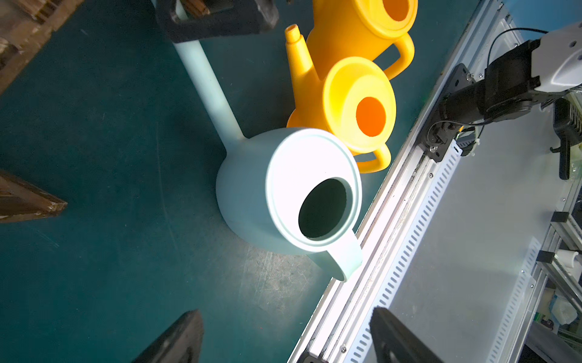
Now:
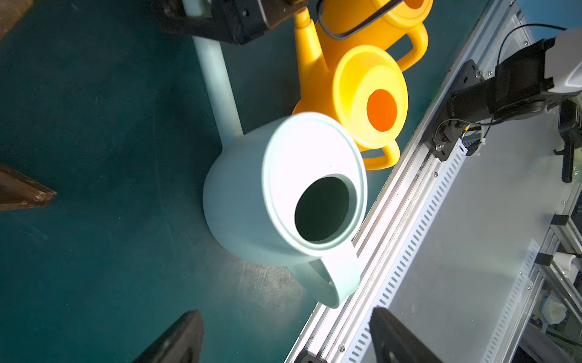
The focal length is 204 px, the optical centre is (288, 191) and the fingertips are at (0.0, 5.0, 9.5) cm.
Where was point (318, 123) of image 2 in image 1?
[315, 138]
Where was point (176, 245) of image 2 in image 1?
[179, 250]
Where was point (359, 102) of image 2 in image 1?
[349, 109]
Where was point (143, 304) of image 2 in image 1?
[148, 308]
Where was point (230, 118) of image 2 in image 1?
[230, 126]
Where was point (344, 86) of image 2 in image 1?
[334, 95]
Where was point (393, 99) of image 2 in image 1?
[381, 106]
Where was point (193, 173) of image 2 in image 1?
[195, 179]
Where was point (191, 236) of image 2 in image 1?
[193, 241]
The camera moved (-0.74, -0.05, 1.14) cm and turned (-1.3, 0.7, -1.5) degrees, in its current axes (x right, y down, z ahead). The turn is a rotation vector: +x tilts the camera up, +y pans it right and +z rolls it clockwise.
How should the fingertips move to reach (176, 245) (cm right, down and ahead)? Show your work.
Match in image 1: (179, 250)
Lens distortion: small
Without the rotation = (179, 250) rotated by (1.3, -0.7, 1.5) degrees = (175, 242)
Parallax in y = 242 − 245 = -3 px, too small to triangulate
Depth by eye ≈ 25.8 cm
Right of the camera ≈ -14.1 cm
Down from the camera ≈ 6.3 cm
From the fingertips = (right, down, depth) − fingertips = (-14.1, 6.3, 25.8) − (0.0, 5.0, 9.5) = (-14.1, 1.3, 16.3) cm
If I closed now, would that point be between the fingertips? no
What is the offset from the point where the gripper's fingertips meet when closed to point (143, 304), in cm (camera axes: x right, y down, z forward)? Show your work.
Match in image 1: (148, 308)
Lens distortion: small
Without the rotation = (148, 308) rotated by (1.3, -0.7, 1.5) degrees = (143, 299)
Parallax in y = 299 − 304 = -5 px, too small to triangulate
Depth by eye ≈ 24.9 cm
Right of the camera ≈ -17.7 cm
Down from the camera ≈ 12.9 cm
From the fingertips = (right, down, depth) − fingertips = (-17.7, 12.9, 24.9) − (0.0, 5.0, 9.5) = (-17.7, 7.9, 15.4) cm
If I closed now, would that point be between the fingertips? no
